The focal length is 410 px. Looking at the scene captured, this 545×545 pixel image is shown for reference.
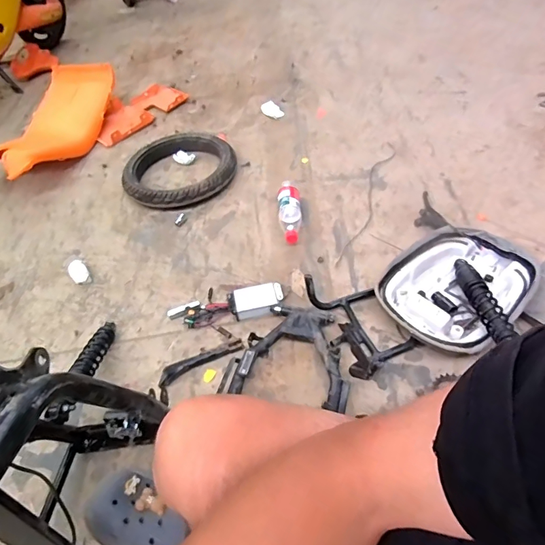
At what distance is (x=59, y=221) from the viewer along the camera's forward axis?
1.255 meters

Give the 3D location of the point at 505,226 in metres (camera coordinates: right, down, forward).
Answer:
(0.596, -0.118, 1.063)

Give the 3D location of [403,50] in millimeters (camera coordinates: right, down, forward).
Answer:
(541, -918, 1715)

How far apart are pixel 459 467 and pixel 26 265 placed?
48.53 inches

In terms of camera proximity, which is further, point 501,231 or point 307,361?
point 501,231

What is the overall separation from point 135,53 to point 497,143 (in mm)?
1763

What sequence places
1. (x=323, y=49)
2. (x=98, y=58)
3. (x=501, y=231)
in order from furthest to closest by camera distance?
(x=98, y=58), (x=323, y=49), (x=501, y=231)

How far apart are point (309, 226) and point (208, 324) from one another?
396 millimetres

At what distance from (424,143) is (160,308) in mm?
968

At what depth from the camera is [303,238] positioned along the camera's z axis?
1.122 metres

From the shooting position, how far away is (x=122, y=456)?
0.791m

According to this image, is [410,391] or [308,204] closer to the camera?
[410,391]

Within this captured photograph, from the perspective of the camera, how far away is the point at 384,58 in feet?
5.513

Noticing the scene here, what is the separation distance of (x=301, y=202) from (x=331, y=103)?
24.50 inches

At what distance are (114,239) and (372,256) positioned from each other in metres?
0.723

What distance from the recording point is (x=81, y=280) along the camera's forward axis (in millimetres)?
1075

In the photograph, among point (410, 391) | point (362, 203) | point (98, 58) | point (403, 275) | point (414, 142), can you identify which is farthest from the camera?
point (98, 58)

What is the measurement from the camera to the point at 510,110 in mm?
1406

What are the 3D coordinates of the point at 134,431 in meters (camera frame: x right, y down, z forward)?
(-0.258, 0.297, 0.773)

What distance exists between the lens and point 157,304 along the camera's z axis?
1.016 metres

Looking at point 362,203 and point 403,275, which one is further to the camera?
point 362,203

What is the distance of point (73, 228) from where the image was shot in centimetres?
123.4

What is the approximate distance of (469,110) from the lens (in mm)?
1437
